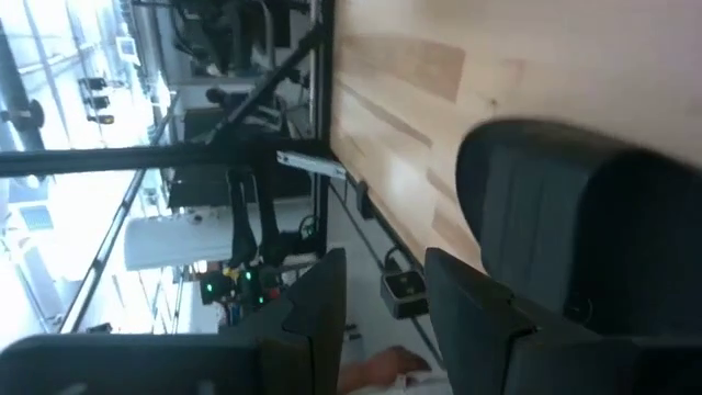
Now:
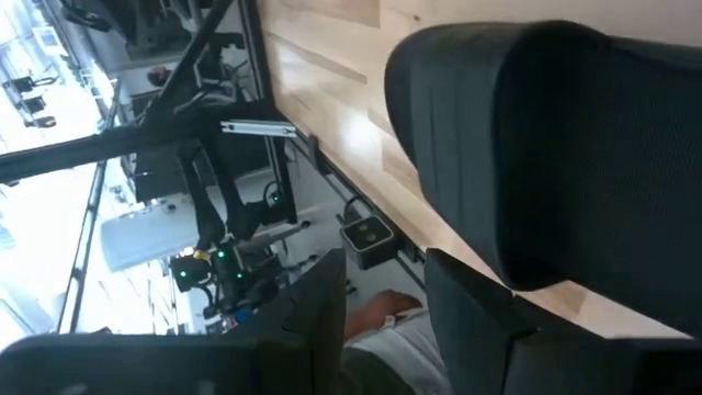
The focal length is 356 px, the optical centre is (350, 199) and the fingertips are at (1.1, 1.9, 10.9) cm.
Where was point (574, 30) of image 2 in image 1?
[662, 161]
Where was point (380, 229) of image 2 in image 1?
[418, 284]
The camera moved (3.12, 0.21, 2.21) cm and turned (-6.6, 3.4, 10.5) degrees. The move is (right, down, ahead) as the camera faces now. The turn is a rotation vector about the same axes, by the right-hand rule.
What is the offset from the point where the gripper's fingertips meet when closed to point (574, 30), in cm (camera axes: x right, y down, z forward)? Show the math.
Same point in image 1: (662, 161)
Lens distortion: small
Without the rotation = (662, 161) rotated by (6.6, -3.4, -10.5) degrees = (619, 68)
Disparity in x = 619 - 574 = 45 px
Pixels from centre = 619 - 350 = 269 px
Depth = (focal length * move right - pixels from centre * move ahead) / disparity = (356 * 3.12 - 269 * 2.21) / 45 = (1110.72 - 594.49) / 45 = 516.23 / 45 = 11.5 cm
Right of the camera ≈ 7.3 cm
Down from the camera ≈ -5.6 cm
From the fingertips = (right, down, depth) - fingertips = (7.3, -5.6, 11.5) - (1.1, 1.9, 10.9) = (6.2, -7.5, 0.6) cm
Between the fingers? no
